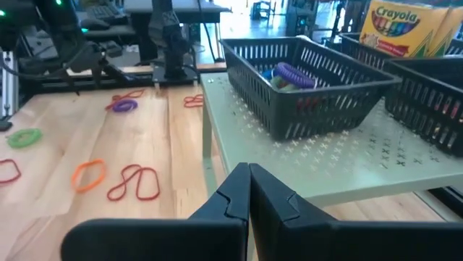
**Question:** To center the gripper on the basket located at 425,100, go left or right?
**Answer:** right

**Question:** To center the gripper on the yellow-green crayon box located at 401,25, go left or right?
**Answer:** right

**Question:** What forward distance along the gripper's pointing direction separates the fingertips from the basket located at 425,100? Measure in centimetres. Roughly is fine.
**Answer:** 10cm

